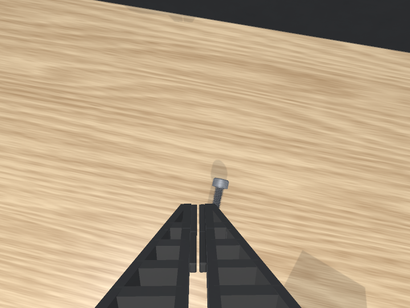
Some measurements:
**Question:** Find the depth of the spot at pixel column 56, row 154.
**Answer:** Somewhere near 23 cm.

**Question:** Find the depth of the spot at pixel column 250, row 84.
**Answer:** Somewhere near 23 cm.

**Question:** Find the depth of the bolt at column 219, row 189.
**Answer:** Somewhere near 21 cm.

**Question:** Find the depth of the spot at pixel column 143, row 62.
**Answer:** Somewhere near 24 cm.

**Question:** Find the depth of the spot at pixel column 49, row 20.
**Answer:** Somewhere near 25 cm.

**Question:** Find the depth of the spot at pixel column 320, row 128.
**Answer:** Somewhere near 22 cm.

